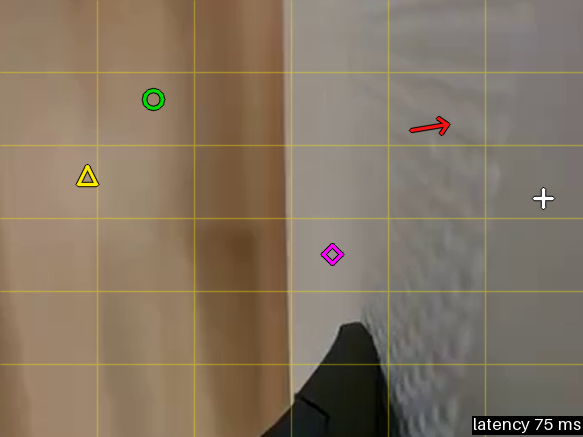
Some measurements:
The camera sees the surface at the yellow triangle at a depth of 11.3 inches.
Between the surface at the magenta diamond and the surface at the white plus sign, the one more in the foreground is the surface at the white plus sign.
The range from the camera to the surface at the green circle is 11.4 inches.
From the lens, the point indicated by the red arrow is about 2.9 inches away.
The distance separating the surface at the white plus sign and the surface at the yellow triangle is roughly 10.5 inches.
